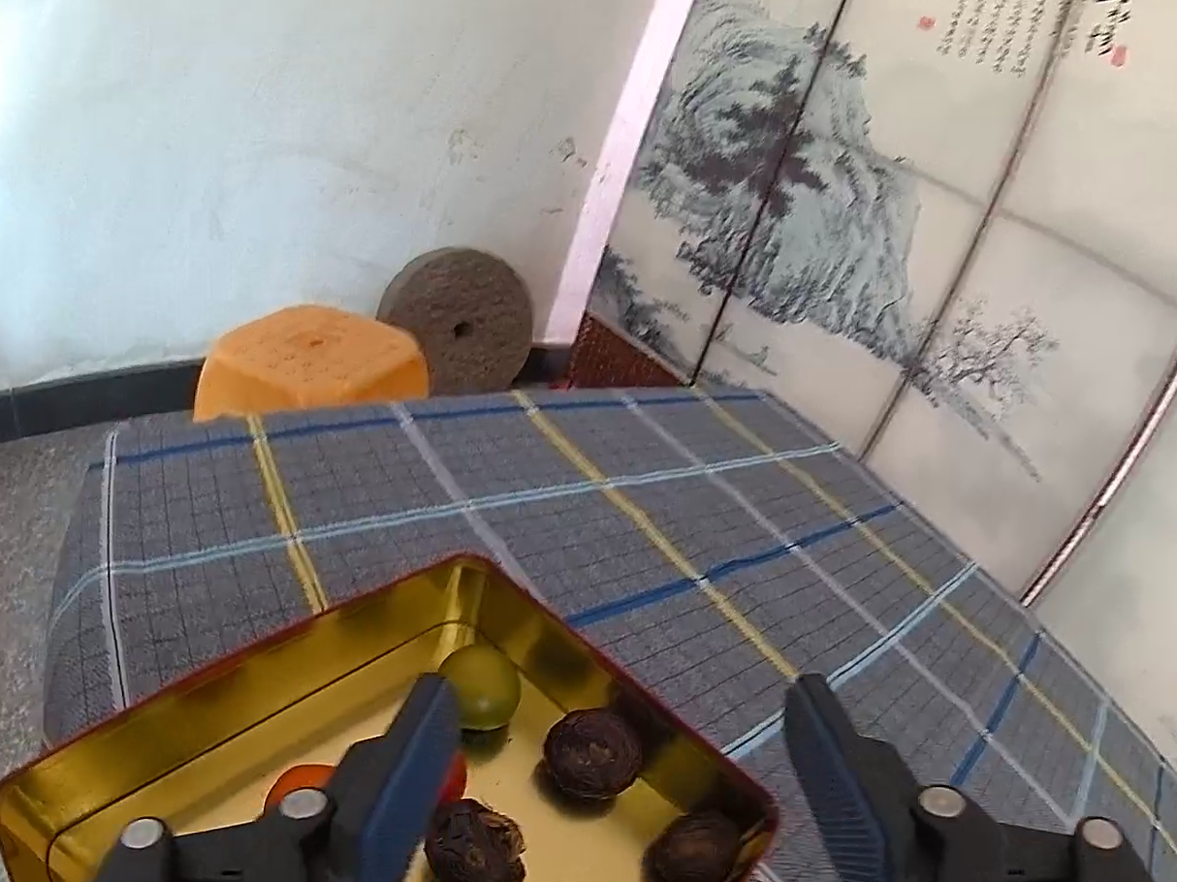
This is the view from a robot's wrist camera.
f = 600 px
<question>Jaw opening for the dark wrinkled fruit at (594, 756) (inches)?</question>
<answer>1.6 inches</answer>
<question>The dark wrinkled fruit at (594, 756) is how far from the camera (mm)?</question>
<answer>226 millimeters</answer>
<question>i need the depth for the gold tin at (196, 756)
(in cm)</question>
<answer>18.4 centimeters</answer>
